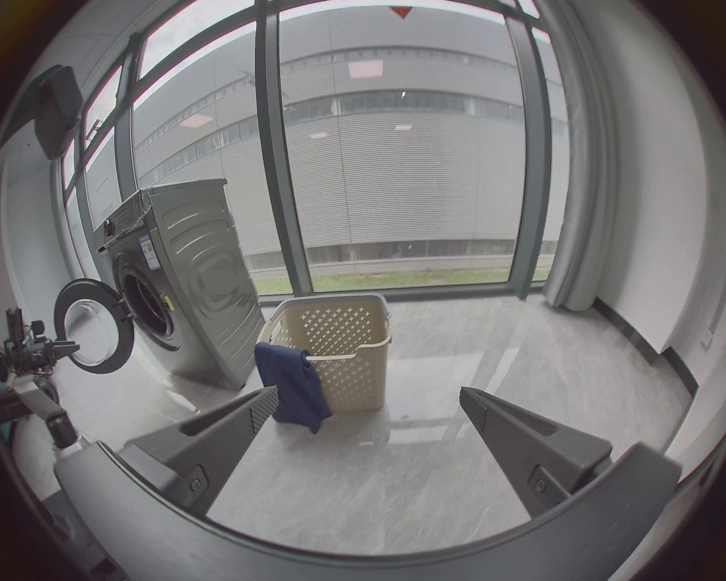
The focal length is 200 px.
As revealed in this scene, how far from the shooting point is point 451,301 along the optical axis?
122.2cm

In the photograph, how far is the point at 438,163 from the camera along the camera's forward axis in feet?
3.055

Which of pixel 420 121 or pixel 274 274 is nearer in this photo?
pixel 420 121

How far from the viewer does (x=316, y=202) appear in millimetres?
1066

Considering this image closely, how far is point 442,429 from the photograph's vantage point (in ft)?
1.797

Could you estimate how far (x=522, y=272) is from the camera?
3.599 feet

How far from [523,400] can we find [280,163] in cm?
154.5

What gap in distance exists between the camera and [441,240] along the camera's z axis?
116.0cm

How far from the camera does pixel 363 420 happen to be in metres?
0.614

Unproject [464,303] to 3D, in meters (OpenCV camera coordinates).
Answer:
(0.651, 0.086, 1.184)

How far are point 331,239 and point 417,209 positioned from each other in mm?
541

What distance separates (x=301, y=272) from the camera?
117.3 centimetres

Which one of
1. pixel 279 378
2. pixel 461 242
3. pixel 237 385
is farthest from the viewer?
pixel 461 242

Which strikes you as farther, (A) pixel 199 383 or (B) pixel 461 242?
(B) pixel 461 242

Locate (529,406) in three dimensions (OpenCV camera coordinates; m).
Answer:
(0.629, 0.442, 0.534)

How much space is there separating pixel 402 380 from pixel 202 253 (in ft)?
2.965

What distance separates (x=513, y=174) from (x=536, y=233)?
1.254ft

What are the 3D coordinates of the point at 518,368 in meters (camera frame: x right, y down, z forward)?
(0.688, 0.351, 0.694)

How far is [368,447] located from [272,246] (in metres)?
1.198

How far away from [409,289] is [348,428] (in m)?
0.929

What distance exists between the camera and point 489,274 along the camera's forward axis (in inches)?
49.46

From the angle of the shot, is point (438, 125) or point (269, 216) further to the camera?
point (269, 216)

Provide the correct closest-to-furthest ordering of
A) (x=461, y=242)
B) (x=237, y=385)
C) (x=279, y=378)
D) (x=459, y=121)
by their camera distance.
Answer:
(x=279, y=378), (x=237, y=385), (x=459, y=121), (x=461, y=242)
